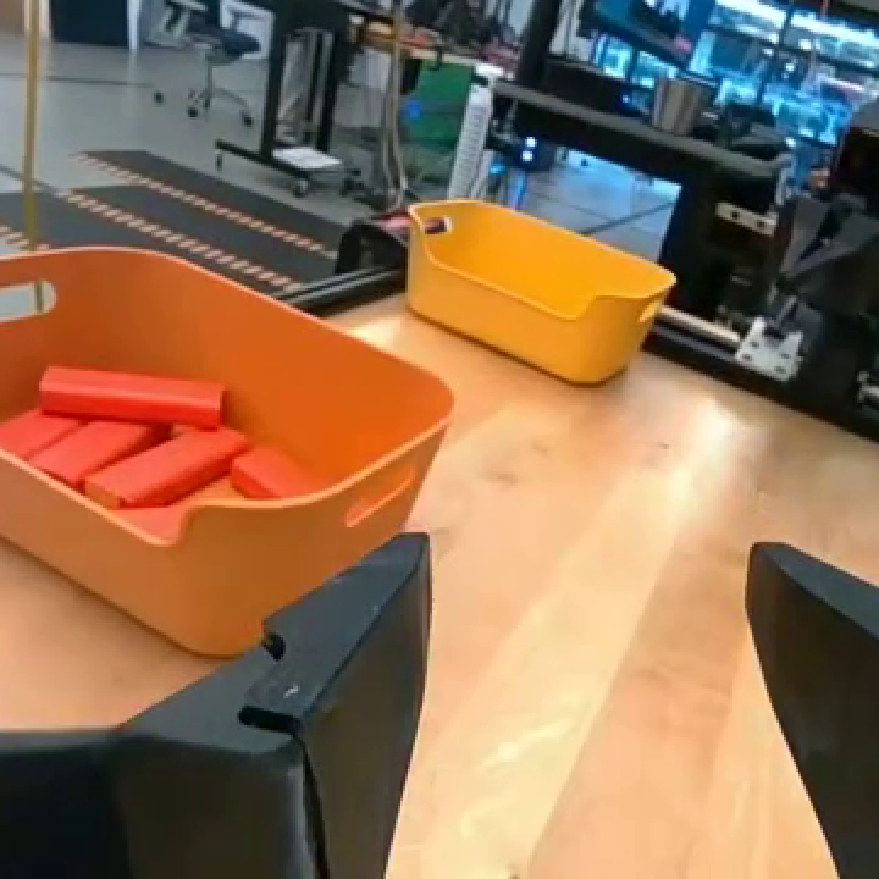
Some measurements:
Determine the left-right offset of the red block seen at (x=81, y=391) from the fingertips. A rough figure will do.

Left: 21cm

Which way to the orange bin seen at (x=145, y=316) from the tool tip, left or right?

Left

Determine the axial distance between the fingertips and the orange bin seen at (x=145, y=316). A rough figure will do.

Approx. 29cm

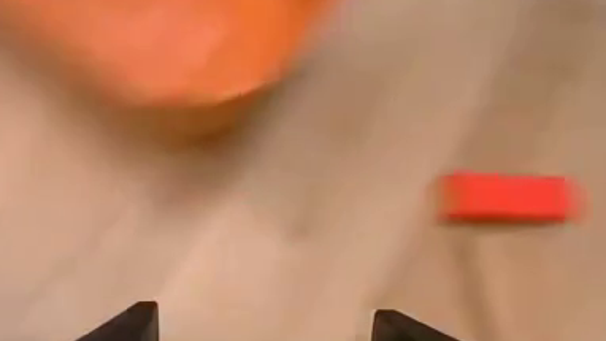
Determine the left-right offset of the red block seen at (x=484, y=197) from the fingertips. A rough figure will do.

Right: 12cm

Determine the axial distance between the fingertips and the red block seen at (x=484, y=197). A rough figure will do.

Approx. 17cm

